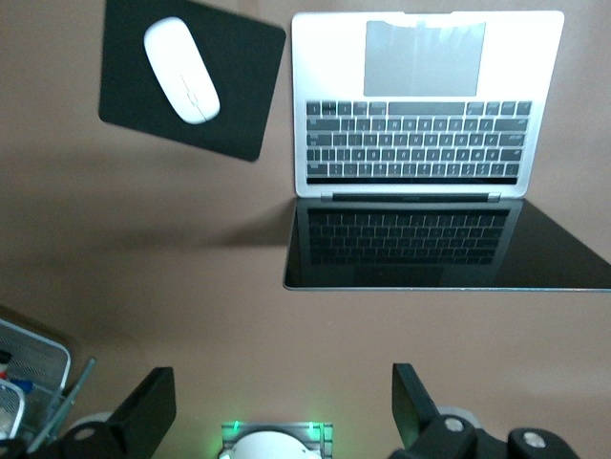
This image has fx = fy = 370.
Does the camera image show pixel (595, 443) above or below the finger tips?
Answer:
below
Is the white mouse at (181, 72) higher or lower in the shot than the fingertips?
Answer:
higher
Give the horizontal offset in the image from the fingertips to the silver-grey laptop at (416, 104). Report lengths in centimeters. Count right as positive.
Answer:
+13.9
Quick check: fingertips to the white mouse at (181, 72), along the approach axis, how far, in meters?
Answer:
0.275
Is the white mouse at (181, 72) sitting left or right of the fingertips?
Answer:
left
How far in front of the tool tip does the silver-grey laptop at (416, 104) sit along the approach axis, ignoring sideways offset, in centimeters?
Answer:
29.5
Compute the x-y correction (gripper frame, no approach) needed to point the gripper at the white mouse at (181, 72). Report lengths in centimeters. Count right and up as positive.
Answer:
-13.4, +22.2
